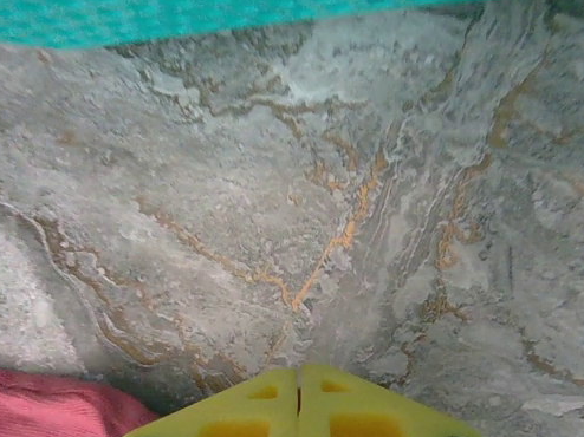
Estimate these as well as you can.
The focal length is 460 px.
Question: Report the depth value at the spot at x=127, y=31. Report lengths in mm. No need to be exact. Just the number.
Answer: 145

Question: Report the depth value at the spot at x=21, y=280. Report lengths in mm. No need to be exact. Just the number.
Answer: 199

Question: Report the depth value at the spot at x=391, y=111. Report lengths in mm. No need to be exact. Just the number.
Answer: 135

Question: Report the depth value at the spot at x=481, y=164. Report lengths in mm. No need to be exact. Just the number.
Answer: 125

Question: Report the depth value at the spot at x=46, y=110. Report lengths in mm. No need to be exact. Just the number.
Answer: 192

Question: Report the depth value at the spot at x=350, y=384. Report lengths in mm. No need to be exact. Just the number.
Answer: 81

